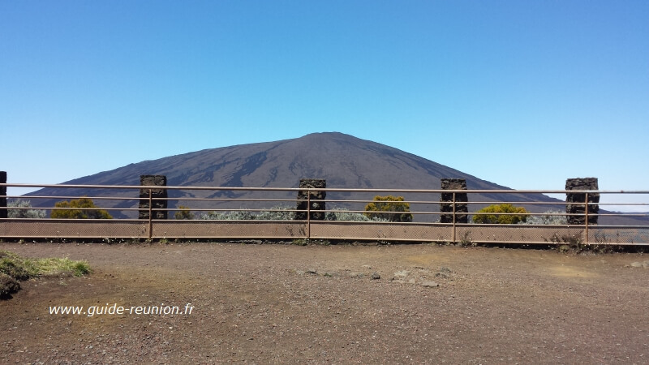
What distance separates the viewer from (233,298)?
6.41m

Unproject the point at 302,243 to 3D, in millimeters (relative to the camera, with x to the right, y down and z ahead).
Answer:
(-565, 1551, 12078)

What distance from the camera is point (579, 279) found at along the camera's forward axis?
8.81m

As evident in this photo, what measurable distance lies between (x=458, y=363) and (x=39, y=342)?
435cm

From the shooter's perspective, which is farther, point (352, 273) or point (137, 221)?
point (137, 221)

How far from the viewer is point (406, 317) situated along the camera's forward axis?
6.05 m

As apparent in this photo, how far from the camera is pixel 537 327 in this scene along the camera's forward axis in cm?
601

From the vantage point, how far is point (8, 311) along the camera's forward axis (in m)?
5.54

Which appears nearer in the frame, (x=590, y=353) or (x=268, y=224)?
(x=590, y=353)

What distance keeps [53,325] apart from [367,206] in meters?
25.5

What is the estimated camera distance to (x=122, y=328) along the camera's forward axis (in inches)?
211

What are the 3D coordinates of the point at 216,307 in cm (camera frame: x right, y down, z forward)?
(-137, 158, 605)

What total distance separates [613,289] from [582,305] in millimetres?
1476

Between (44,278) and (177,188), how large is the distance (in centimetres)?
678

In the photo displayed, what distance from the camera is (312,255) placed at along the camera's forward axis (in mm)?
10617

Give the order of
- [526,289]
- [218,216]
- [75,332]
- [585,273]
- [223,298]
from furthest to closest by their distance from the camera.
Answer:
[218,216]
[585,273]
[526,289]
[223,298]
[75,332]

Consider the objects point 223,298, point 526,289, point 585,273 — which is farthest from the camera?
point 585,273

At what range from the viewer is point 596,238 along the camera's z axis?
1165 cm

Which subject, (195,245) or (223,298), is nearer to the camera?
(223,298)

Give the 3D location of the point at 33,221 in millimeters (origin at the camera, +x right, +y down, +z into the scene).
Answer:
(-7439, 986, 12203)

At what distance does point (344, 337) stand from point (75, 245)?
877cm

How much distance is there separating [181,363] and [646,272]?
9.12m

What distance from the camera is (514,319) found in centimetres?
627
